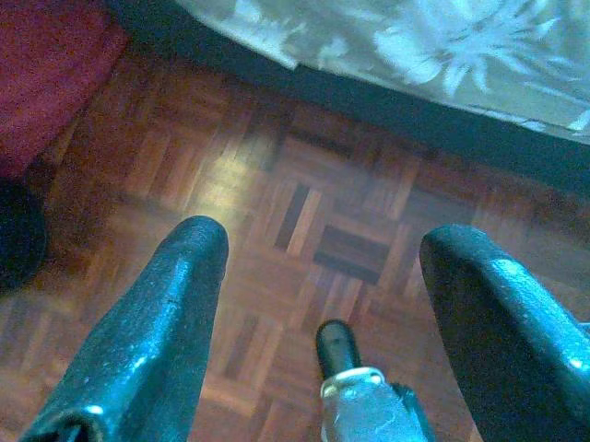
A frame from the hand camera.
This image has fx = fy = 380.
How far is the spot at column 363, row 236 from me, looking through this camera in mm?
690 millimeters.
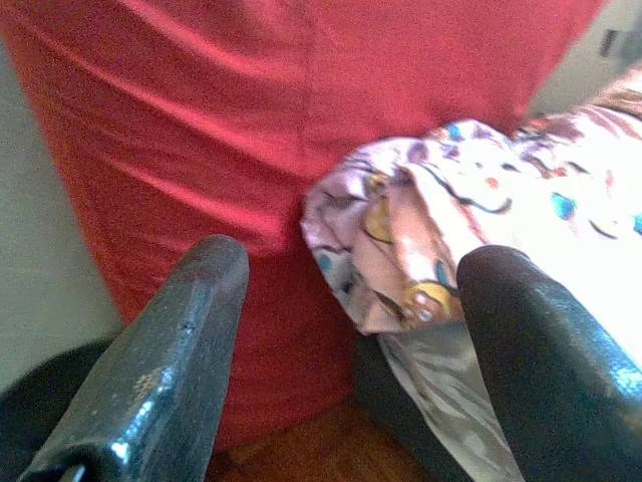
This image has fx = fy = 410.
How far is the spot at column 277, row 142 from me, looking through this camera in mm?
527 millimeters.
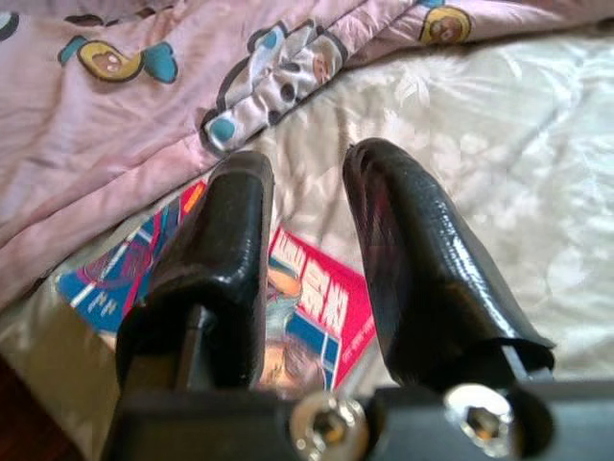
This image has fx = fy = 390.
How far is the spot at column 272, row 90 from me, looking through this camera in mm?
437 millimeters.
